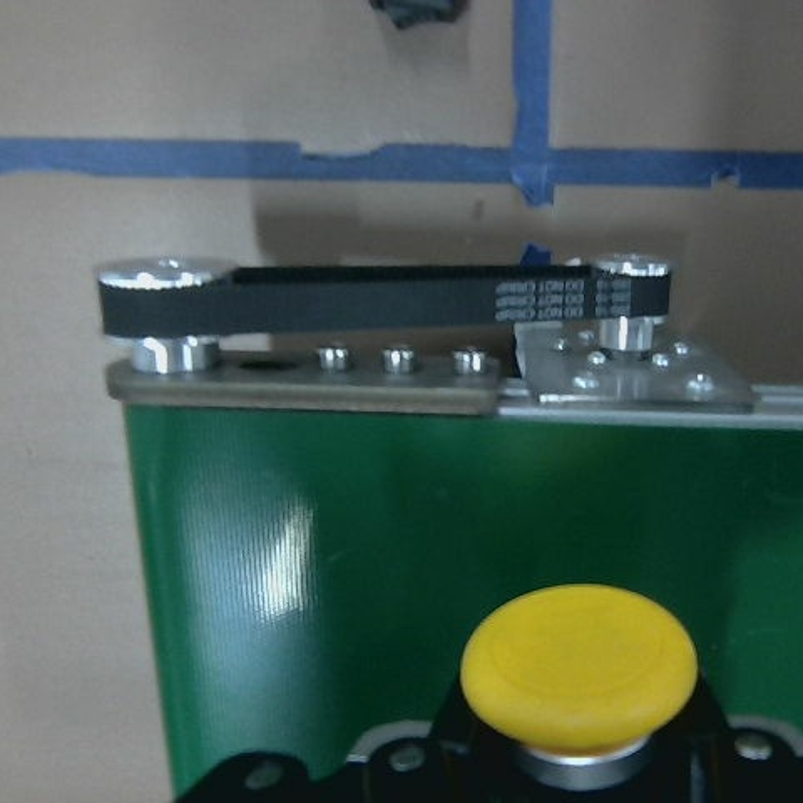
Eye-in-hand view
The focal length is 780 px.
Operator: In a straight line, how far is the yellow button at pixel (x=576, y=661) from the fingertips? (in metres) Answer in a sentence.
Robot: Distance from the claw tips to the yellow button at pixel (x=576, y=661) is estimated at 0.040 metres.
